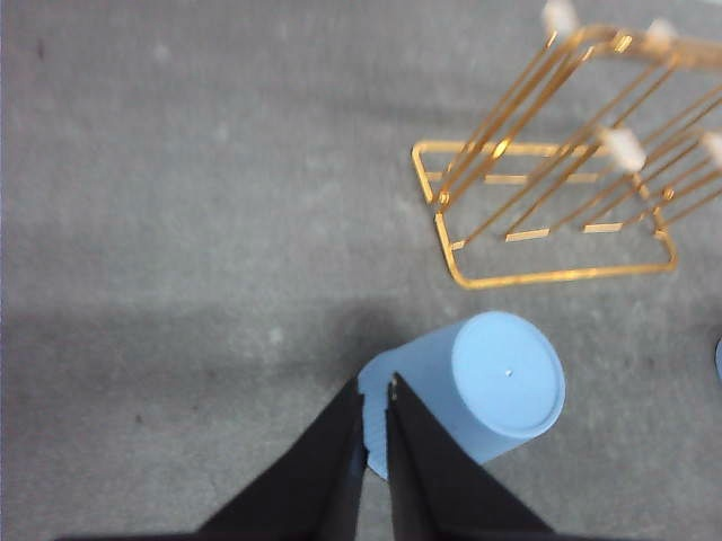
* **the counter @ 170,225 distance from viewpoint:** 0.325 m
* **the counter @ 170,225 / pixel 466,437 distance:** 0.221 m
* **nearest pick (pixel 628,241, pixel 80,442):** Pixel 80,442
